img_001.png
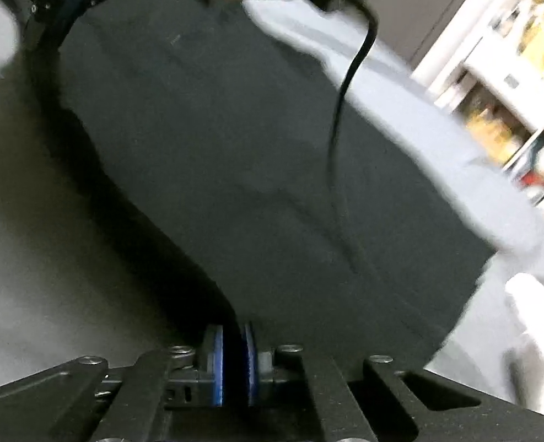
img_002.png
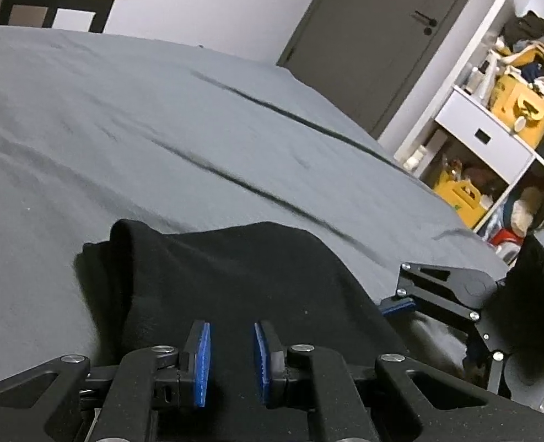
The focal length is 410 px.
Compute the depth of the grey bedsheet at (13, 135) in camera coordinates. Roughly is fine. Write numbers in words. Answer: ten inches
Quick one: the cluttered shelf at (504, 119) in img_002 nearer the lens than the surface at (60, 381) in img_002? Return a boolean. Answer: false
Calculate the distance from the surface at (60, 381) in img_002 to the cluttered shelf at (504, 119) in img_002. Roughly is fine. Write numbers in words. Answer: seventy-eight inches
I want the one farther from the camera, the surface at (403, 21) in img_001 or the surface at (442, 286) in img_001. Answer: the surface at (403, 21) in img_001
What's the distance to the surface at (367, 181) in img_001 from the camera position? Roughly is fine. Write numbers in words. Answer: thirteen inches
